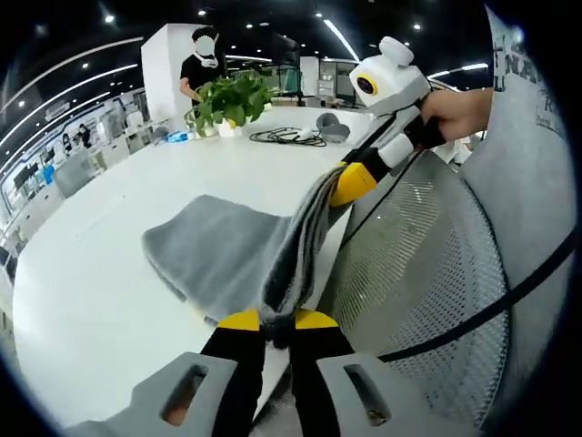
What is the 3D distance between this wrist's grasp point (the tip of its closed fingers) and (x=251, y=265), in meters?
0.138

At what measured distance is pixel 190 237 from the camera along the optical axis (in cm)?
29.0

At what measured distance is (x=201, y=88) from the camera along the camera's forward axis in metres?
0.685

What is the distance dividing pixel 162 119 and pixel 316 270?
149.13 inches

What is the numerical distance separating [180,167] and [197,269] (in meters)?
0.467

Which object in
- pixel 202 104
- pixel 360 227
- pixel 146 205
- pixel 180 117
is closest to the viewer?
pixel 360 227

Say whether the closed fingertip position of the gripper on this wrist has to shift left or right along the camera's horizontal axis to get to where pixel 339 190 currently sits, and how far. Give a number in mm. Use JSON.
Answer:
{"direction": "right", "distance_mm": 52}

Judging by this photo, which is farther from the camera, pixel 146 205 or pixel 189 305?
pixel 146 205

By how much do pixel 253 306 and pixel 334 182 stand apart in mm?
163

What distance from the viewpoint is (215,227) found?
11.98 inches

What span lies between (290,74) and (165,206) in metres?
1.939

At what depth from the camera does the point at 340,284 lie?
0.780ft

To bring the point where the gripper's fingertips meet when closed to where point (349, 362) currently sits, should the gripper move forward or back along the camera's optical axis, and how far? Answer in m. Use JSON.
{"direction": "back", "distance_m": 0.072}

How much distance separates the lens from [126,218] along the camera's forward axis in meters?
0.357

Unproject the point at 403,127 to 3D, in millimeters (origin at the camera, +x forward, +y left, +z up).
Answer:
(135, -105, 85)

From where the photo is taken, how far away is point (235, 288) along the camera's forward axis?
0.227m

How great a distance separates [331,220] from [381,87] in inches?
6.07

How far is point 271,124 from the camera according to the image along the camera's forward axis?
992mm

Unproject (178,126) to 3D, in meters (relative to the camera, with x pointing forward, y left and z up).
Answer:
(2.853, 1.989, 1.784)

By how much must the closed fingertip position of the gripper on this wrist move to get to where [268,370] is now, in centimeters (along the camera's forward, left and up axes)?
(3.2, 1.5, -10.1)

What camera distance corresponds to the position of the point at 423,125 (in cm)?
13.5

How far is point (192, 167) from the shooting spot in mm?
551

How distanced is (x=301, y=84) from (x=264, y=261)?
2.097 m

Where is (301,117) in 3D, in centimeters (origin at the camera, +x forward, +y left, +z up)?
(114.9, -10.2, 69.4)

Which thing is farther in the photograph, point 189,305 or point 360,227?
point 360,227

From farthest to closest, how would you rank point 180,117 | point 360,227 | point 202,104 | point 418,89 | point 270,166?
point 180,117
point 202,104
point 270,166
point 360,227
point 418,89

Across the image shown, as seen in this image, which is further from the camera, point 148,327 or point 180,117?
point 180,117
